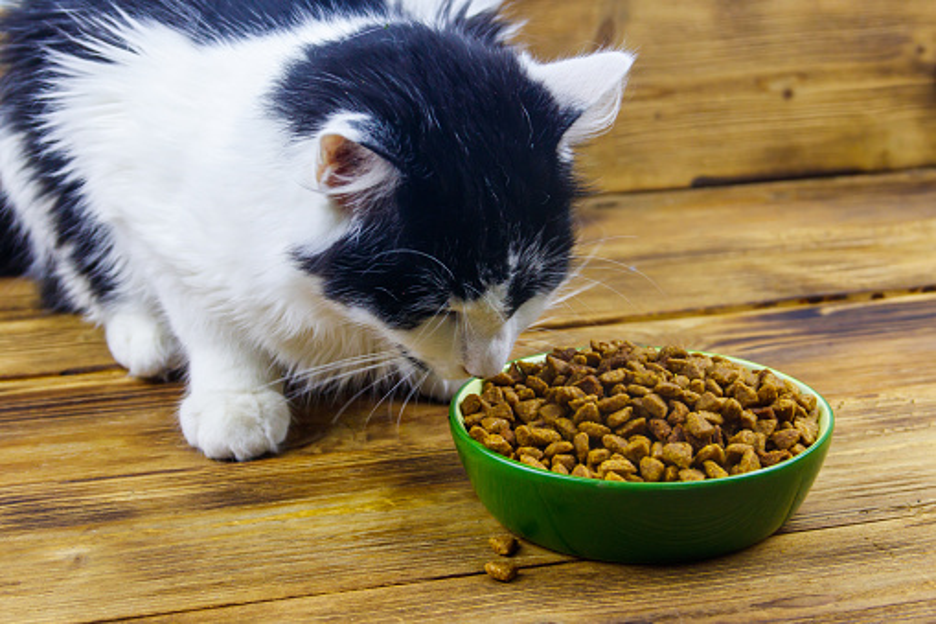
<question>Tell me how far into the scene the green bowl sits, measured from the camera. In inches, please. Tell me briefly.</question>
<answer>Approximately 21 inches.</answer>
